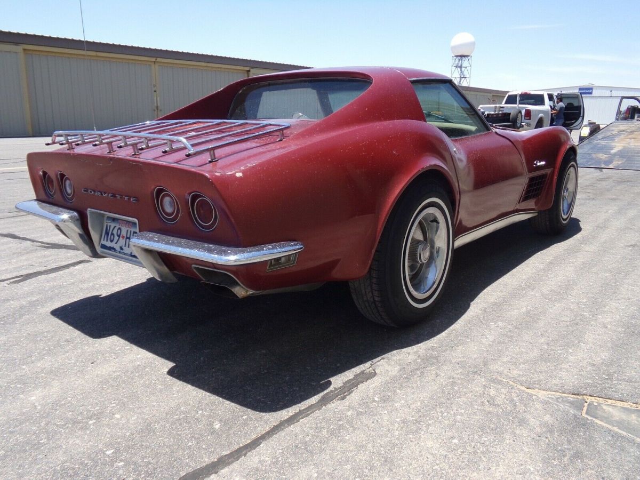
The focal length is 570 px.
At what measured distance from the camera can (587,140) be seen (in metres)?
12.2

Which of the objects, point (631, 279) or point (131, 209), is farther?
point (631, 279)

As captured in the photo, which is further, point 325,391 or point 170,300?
point 170,300

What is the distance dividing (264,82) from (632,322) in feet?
8.62

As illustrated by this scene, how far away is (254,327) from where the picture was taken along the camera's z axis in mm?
3051

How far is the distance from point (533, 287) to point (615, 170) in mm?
7026

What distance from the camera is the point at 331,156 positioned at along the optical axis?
8.10 feet

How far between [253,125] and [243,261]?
0.96 meters

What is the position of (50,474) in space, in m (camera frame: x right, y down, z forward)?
(-0.89, 0.77, 1.87)

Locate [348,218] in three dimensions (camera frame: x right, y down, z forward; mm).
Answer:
(124, -93, 2520)

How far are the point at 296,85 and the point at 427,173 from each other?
105cm

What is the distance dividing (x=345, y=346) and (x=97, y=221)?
138cm

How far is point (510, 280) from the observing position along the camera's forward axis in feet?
12.5

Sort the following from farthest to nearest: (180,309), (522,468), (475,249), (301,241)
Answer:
(475,249), (180,309), (301,241), (522,468)

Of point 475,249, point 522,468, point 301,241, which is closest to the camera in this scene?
point 522,468

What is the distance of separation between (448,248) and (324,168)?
1.11 meters

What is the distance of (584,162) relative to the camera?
33.1 feet

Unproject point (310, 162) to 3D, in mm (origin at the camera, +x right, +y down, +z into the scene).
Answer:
(-39, -324, 2385)

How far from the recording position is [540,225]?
16.0 ft

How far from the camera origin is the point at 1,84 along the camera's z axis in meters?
20.0

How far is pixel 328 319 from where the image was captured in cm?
314

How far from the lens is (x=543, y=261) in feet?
14.0

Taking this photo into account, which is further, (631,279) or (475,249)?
(475,249)
